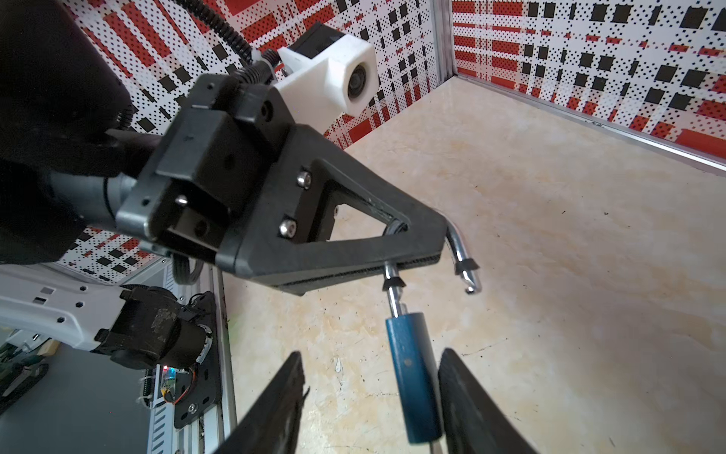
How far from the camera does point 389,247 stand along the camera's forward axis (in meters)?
0.101

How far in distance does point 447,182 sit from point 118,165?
44.1 cm

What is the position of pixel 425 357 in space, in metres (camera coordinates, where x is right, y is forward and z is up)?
(0.020, 0.087, -0.043)

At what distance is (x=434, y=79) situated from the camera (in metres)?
0.728

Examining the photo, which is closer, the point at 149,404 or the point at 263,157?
the point at 263,157

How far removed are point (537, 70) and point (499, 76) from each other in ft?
0.316

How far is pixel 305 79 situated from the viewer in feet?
0.445

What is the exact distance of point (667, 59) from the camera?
0.359 m

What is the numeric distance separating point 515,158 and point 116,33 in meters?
0.689

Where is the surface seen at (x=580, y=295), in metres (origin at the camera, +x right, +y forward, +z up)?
(0.255, 0.304, -0.082)

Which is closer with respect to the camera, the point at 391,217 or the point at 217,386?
the point at 391,217

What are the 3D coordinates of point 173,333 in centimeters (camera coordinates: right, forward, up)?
(-28.4, 37.1, -15.3)

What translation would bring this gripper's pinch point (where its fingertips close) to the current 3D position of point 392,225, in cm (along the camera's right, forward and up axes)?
(1.2, 2.0, 4.9)

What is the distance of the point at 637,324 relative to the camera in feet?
0.893

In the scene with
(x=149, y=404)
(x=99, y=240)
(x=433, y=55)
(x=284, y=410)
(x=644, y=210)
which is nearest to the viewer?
(x=284, y=410)

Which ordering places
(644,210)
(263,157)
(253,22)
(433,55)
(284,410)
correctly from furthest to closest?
1. (433,55)
2. (253,22)
3. (644,210)
4. (263,157)
5. (284,410)

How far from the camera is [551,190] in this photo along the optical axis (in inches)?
15.51

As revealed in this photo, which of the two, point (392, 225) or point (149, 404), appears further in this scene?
point (149, 404)

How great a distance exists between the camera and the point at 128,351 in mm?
316

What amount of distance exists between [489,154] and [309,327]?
0.424m

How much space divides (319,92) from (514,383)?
328 millimetres

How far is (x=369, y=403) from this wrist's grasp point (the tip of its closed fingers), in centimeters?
26.7

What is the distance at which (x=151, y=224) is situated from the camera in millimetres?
77

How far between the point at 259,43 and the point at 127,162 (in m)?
0.495

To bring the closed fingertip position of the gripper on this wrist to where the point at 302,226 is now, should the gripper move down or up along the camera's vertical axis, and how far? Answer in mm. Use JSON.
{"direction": "up", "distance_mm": 49}

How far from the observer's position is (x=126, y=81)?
441mm

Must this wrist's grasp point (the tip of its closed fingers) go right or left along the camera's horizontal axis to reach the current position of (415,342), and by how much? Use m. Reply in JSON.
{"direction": "right", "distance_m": 0.017}
